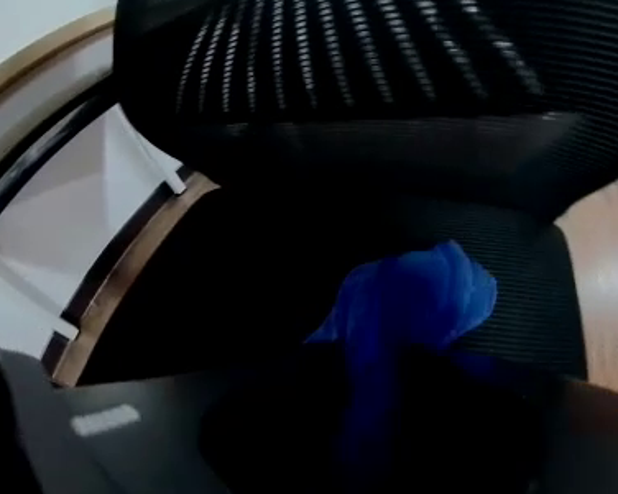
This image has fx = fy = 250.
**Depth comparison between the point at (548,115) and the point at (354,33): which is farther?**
The point at (354,33)

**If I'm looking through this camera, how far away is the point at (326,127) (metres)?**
~0.192 m

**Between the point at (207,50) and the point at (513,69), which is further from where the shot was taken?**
The point at (207,50)

